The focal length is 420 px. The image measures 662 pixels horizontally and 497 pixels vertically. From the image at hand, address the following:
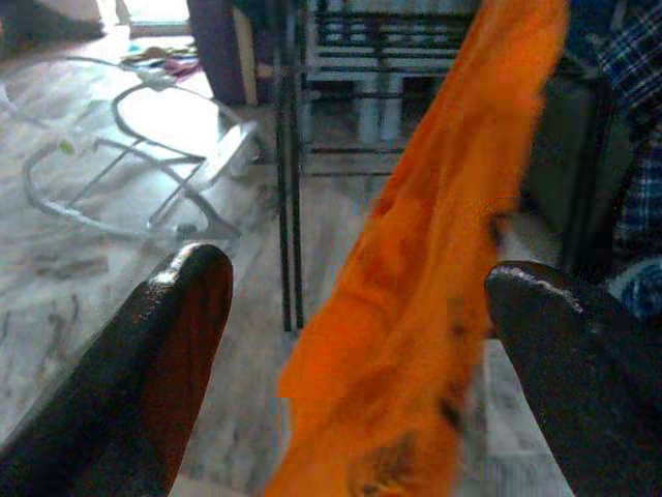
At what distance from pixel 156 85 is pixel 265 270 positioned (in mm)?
637

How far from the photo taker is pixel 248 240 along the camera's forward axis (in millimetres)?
1079

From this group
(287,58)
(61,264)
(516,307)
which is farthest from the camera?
(61,264)

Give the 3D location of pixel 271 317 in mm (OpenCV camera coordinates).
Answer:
(-139, 155, 917)

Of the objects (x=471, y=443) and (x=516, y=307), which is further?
(x=471, y=443)

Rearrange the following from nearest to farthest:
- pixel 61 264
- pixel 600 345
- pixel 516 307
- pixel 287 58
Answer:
pixel 600 345, pixel 516 307, pixel 287 58, pixel 61 264

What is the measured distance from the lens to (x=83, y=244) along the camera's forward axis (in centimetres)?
105.1

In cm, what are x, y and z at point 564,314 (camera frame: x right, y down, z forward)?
(3.9, 1.2, 7.1)

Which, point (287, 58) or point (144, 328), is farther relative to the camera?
point (287, 58)

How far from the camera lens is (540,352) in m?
0.078

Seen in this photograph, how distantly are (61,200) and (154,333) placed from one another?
1333mm

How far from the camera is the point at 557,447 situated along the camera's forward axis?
0.073 metres

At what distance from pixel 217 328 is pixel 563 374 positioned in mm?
68

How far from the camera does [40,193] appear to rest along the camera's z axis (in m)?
1.180

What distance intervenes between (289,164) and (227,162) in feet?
1.257

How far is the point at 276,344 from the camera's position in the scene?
2.865 feet

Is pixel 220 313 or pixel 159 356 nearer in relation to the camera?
pixel 159 356

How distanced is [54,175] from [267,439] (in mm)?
1036

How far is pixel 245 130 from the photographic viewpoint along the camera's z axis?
116.1 centimetres

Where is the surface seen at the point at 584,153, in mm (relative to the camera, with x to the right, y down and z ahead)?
(467, -173, 776)

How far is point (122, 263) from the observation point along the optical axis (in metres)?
1.013

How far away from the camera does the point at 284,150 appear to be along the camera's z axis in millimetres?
723
